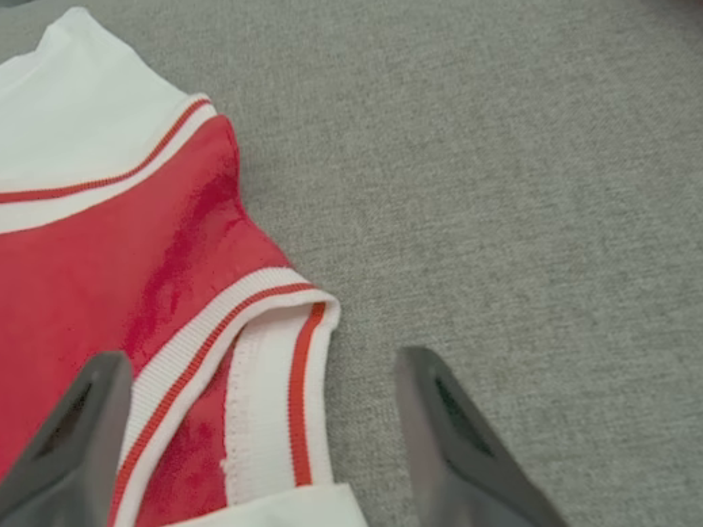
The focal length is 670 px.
Please tell me the depth of the point at (363, 172) as seen from the camera. (Unit: cm)
Roughly 20.3 cm
Who's farther from the camera here, the point at (287, 164) or the point at (237, 392)?
The point at (287, 164)
What's the depth to the point at (251, 385) in cm?
Roughly 14.8 cm
What's the camera depth reading for the point at (274, 297) in cm?
Roughly 16.3 cm
I want to know how far the point at (274, 297) is from the point at (159, 382). (Unit: cm)
Roughly 3.5 cm
distance from camera to the point at (423, 384) in cm?
Roughly 9.7 cm
